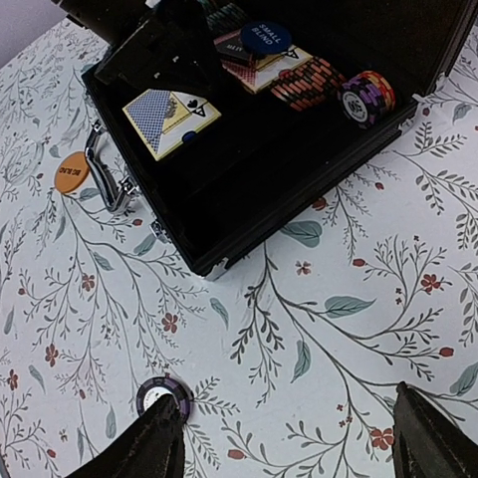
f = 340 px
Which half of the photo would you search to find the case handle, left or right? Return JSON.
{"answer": "left"}
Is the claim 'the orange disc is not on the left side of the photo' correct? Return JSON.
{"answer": "no"}
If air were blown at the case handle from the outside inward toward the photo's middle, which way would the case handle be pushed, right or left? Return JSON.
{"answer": "right"}
